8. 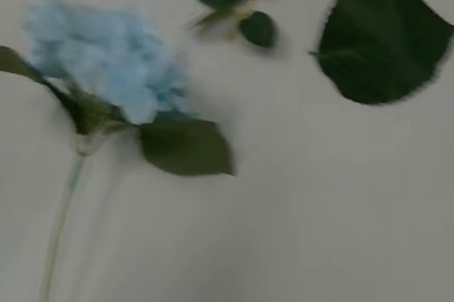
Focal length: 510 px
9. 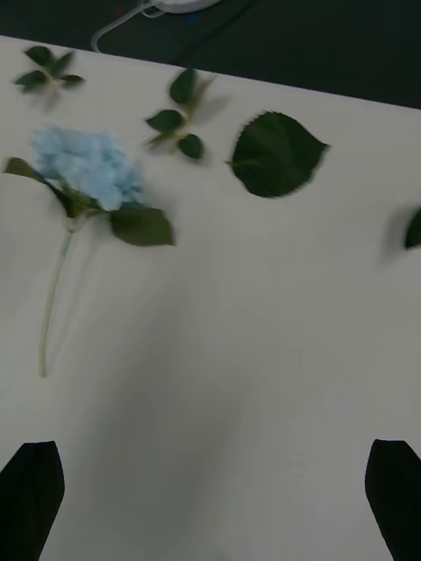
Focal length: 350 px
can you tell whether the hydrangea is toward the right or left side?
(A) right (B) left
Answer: (B) left
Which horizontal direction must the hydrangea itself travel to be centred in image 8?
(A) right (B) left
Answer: (A) right
